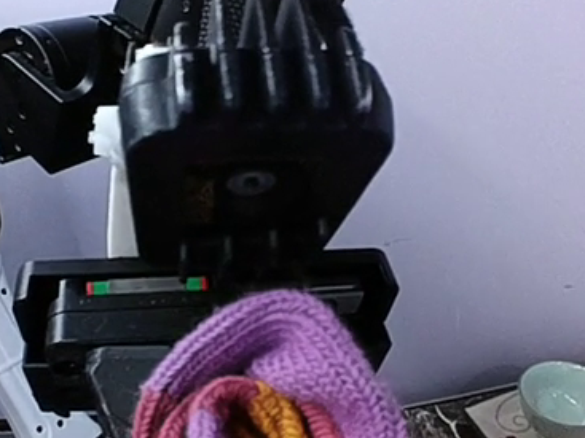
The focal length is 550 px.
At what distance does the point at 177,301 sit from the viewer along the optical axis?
0.13 metres

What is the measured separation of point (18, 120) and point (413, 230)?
49.4 centimetres

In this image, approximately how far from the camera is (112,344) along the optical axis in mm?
115

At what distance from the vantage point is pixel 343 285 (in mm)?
143

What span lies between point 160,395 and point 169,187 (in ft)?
0.10

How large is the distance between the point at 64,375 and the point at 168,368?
0.06 metres

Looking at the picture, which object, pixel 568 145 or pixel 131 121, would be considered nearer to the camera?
pixel 131 121

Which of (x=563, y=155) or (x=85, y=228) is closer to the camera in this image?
(x=85, y=228)

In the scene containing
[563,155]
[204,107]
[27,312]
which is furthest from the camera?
[563,155]

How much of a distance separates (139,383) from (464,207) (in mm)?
575

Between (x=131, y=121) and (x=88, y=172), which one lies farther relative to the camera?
(x=88, y=172)

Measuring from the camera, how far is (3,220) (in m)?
0.54

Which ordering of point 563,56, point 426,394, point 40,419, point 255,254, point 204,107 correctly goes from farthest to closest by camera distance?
1. point 426,394
2. point 563,56
3. point 40,419
4. point 255,254
5. point 204,107

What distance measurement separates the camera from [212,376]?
0.256 ft

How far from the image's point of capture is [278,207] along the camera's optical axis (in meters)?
0.09

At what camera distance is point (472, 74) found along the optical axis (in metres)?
0.57

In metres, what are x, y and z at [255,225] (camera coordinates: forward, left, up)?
(0.093, 0.006, -0.001)

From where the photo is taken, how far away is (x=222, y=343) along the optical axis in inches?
3.06

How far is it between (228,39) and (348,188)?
0.101 feet

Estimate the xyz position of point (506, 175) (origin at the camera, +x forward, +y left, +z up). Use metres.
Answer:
(0.625, -0.258, 0.053)

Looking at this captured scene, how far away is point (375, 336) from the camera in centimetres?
14.7

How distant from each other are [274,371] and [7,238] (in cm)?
56.5

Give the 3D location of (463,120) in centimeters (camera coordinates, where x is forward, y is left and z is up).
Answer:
(59.0, -19.3, 11.1)
